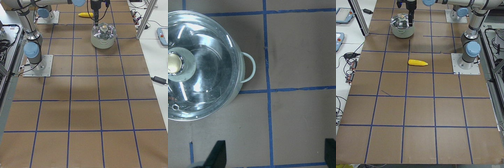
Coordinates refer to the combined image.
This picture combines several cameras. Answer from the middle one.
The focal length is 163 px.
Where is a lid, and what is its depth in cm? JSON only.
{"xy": [209, 87], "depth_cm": 43.3}
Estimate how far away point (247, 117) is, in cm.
49.9
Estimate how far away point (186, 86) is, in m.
0.429
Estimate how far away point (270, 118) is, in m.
0.501
